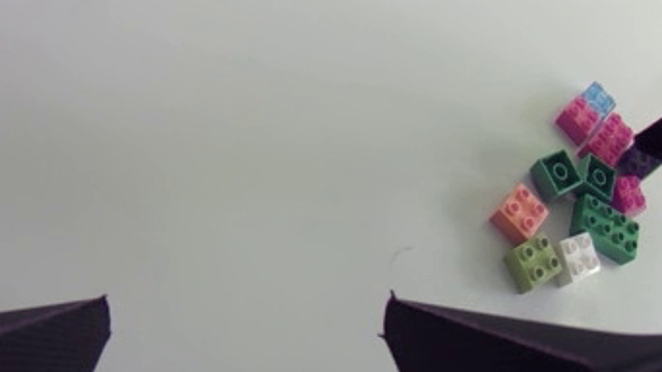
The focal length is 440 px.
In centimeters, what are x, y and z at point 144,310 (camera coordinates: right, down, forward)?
(-12.3, 8.5, 26.8)

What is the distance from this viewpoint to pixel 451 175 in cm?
32.8

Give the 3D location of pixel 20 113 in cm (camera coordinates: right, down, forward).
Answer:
(-28.3, -7.0, 32.9)

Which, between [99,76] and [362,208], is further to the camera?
[99,76]

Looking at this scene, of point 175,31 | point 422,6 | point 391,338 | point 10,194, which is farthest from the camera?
point 422,6

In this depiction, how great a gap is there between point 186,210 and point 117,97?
5.08 inches

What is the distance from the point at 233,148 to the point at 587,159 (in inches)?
11.34

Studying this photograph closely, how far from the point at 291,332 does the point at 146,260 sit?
0.368ft

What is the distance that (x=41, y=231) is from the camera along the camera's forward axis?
0.283 m

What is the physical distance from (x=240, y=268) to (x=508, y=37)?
333 mm

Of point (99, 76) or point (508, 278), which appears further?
point (99, 76)

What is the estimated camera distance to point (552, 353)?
5.8 centimetres

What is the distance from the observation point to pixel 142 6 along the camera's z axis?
389 mm

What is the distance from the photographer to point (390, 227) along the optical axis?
1.005 ft

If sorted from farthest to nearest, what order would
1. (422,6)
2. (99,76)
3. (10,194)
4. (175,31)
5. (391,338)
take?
(422,6)
(175,31)
(99,76)
(10,194)
(391,338)

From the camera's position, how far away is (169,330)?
264 mm

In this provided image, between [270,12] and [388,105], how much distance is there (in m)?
0.146

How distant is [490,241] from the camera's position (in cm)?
30.8

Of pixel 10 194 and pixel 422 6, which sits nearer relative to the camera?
pixel 10 194

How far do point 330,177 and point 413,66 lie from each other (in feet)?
0.432

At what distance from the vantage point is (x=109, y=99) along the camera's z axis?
1.110 ft

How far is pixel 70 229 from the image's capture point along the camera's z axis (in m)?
0.287

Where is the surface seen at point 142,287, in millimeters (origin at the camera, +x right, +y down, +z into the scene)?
(-127, 70, 274)
